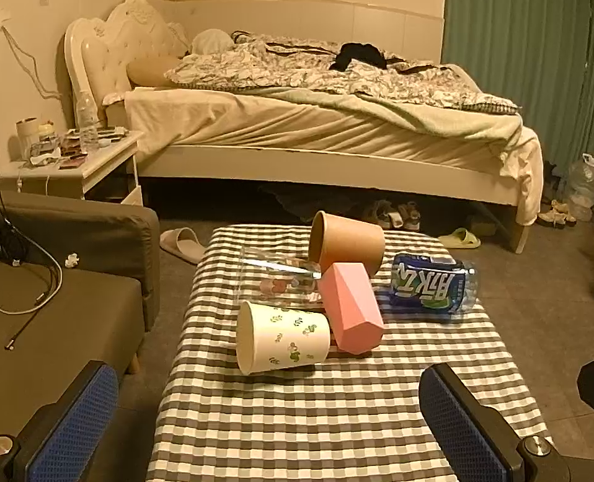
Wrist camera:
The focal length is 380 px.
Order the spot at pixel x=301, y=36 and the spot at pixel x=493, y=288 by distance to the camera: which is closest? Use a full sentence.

Comparing how far the spot at pixel x=301, y=36 and the spot at pixel x=493, y=288 are from the camera, the nearer is the spot at pixel x=493, y=288.

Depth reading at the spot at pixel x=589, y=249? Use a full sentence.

Looking through the camera, the spot at pixel x=589, y=249 is about 1.85 m away.

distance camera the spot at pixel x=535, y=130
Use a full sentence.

The spot at pixel x=535, y=130 sits 2.86 m from the camera.

